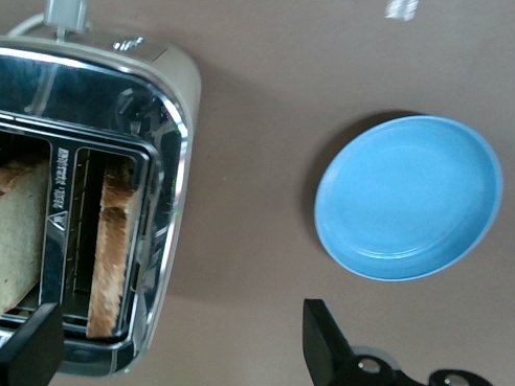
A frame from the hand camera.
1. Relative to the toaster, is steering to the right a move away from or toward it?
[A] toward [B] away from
B
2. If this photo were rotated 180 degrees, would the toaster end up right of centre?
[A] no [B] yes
B
